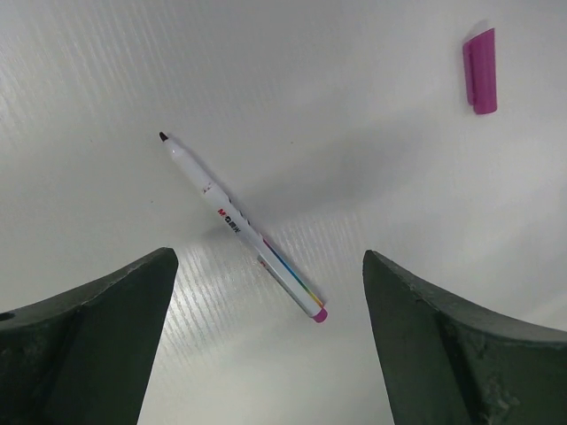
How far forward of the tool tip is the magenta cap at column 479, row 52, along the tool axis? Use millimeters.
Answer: I'd say 99 millimeters.
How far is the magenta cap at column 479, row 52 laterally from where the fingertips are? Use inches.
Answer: My estimate is 4 inches to the right.
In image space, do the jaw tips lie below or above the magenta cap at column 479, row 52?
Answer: In the frame, the jaw tips are below the magenta cap at column 479, row 52.
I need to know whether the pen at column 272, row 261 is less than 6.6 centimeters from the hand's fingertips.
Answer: yep
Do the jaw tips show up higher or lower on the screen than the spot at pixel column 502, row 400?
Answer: In the image, the jaw tips appear higher than the spot at pixel column 502, row 400.
